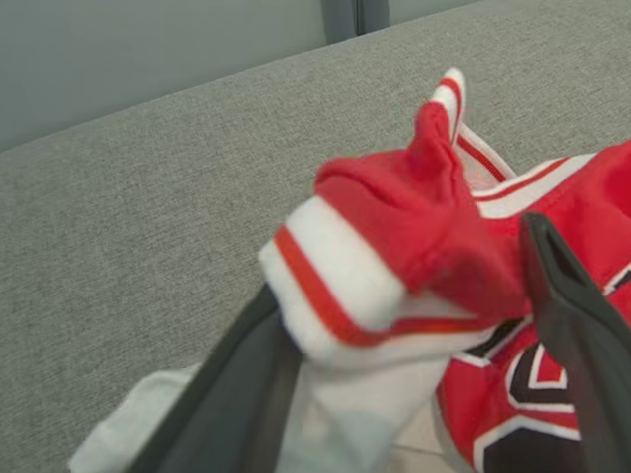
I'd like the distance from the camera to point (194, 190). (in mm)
210 millimetres.

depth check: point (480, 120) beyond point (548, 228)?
Yes.

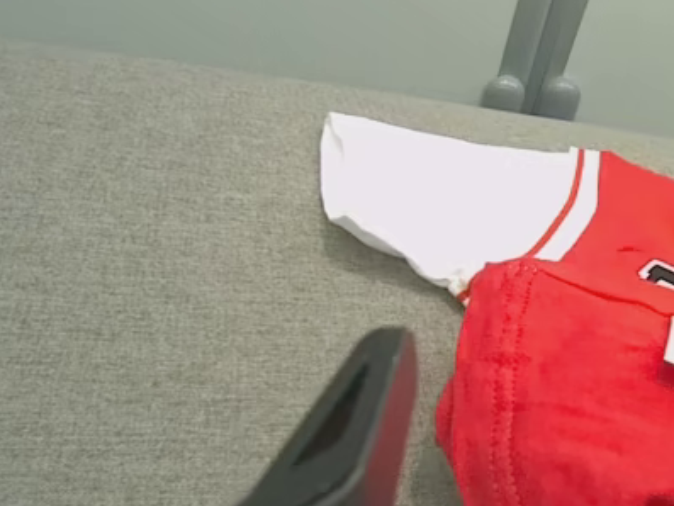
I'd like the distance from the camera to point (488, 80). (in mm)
742 millimetres.

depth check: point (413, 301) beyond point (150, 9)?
No.

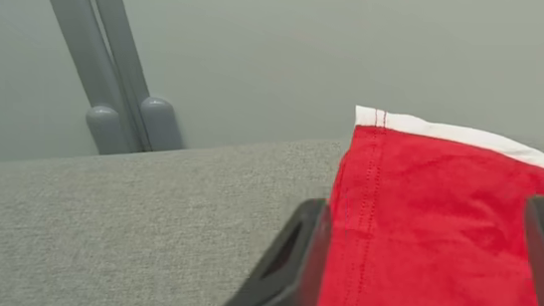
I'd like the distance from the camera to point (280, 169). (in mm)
335 millimetres.

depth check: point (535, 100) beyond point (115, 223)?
Yes.

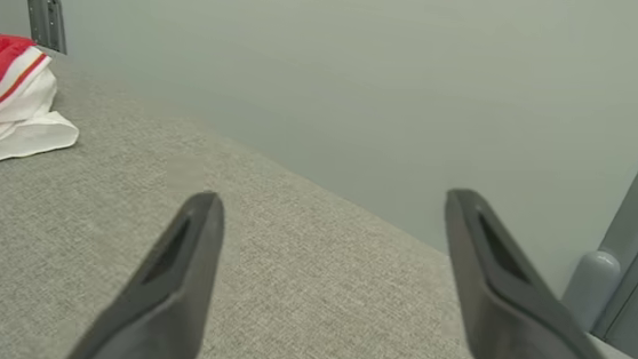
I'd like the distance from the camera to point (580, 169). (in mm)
532 millimetres.

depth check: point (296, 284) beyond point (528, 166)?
No.

